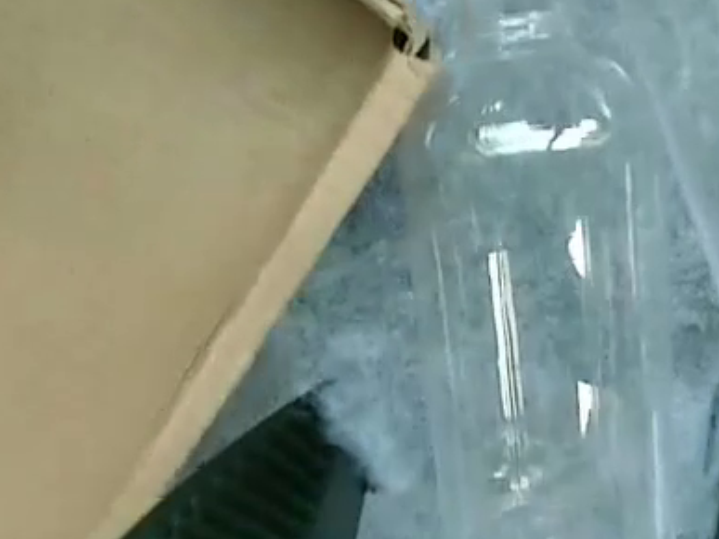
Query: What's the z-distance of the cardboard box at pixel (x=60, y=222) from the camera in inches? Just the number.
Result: 6.6
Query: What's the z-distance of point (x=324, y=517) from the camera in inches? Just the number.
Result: 4.2
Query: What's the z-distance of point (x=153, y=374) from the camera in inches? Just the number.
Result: 6.9
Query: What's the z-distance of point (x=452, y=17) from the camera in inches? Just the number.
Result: 6.1
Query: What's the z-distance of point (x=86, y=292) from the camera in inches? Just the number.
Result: 6.8
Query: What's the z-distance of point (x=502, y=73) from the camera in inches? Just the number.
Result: 6.2
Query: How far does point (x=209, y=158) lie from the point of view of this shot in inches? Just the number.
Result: 6.4
